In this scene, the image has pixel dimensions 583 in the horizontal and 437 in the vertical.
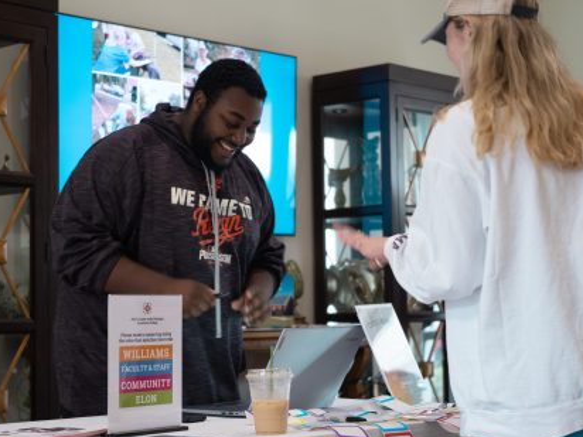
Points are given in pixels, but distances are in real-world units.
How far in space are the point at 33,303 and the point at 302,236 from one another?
1.91 meters

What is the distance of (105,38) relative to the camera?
14.6ft

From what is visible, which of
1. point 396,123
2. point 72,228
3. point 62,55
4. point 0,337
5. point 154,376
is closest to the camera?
point 154,376

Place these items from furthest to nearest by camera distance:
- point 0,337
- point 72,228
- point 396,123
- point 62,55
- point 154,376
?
point 396,123 > point 62,55 > point 0,337 > point 72,228 > point 154,376

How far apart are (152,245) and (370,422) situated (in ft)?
1.94

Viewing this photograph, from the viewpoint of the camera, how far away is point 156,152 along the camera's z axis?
2.43m

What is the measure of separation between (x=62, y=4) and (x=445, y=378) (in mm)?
2465

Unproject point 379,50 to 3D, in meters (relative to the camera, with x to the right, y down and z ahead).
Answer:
(0.45, -0.86, 5.88)

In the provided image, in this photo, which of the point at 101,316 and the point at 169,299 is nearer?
the point at 169,299

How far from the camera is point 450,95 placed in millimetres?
5459

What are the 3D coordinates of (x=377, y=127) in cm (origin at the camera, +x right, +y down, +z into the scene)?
(39, -41, 522)

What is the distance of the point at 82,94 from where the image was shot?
14.3ft

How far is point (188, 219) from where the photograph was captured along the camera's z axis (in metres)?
2.42

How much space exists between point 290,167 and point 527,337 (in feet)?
12.0

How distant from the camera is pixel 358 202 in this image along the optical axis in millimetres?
5296

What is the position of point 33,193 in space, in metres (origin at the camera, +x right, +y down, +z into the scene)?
(-0.84, -0.08, 3.69)

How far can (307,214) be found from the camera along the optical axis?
540 cm

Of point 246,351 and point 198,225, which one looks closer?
point 198,225

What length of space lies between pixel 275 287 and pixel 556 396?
102cm

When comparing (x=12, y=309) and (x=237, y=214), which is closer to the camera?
(x=237, y=214)

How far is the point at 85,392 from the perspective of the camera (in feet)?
7.60

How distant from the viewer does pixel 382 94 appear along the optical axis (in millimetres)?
5165

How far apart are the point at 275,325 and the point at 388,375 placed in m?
2.25
